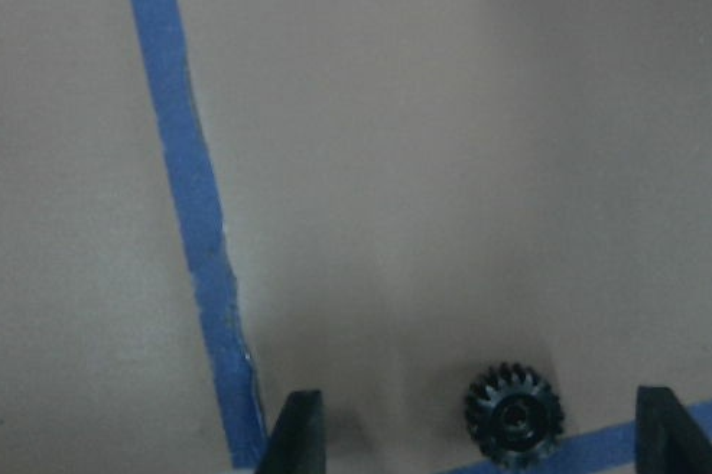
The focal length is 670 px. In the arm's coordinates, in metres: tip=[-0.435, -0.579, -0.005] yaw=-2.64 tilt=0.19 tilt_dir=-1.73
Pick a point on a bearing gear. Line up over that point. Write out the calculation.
Bearing gear: at (513, 412)
Going straight down, the gripper lands at: (477, 416)
Offset right in the image ≈ 0.007 m
Offset up in the image ≈ 0.002 m
Image right, in the arm's axes = (cos(yaw), sin(yaw)) = (cos(-2.64), sin(-2.64)) = (-0.877, -0.481)
Image up, in the arm's axes = (-sin(yaw), cos(yaw)) = (0.481, -0.877)
Move = offset right · image right + offset up · image up = 0.007 · (-0.877, -0.481) + 0.002 · (0.481, -0.877) = (-0.005, -0.005) m
New position = tip + move = (-0.435, -0.579) + (-0.005, -0.005) = (-0.440, -0.584) m
Distance to move = √((-0.005)² + (-0.005)²) = 0.007 m
Lined up before the move (within 0.02 m)? 0.007 < 0.02, so yes
